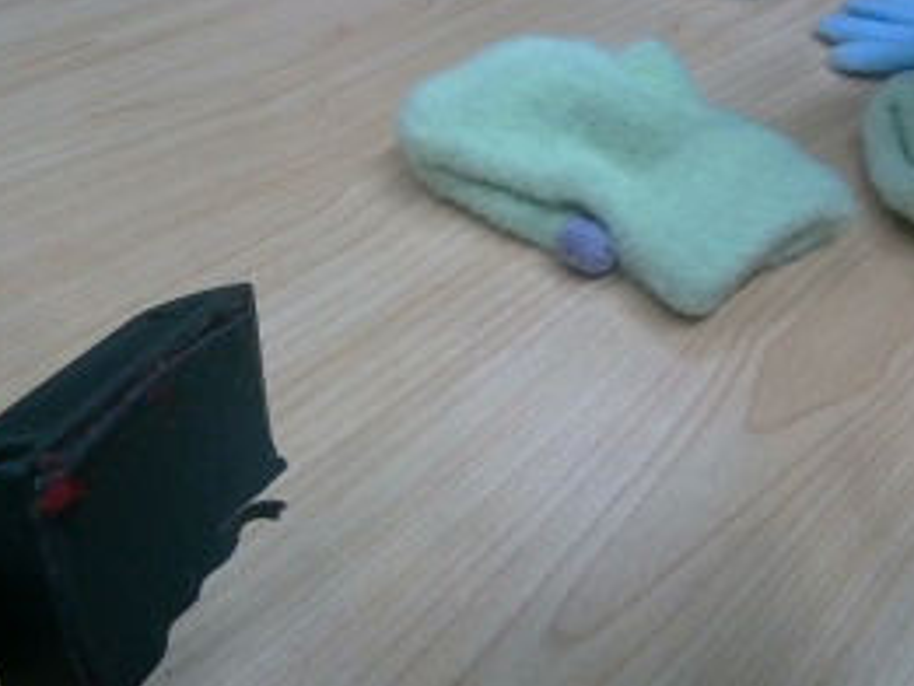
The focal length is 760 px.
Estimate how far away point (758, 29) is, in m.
0.30
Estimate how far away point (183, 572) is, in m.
0.08
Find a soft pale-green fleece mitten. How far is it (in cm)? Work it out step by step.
Position in the image: (565, 134)
Opposite edges: (454, 70), (802, 251)
Span in the image = √((802 - 454)² + (251 - 70)²) = 392 px
True span ≈ 10.6 cm
Depth = focal length · true span / span in the image = 760 · 10.6 / 392 = 20.6 cm
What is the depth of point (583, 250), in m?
0.18
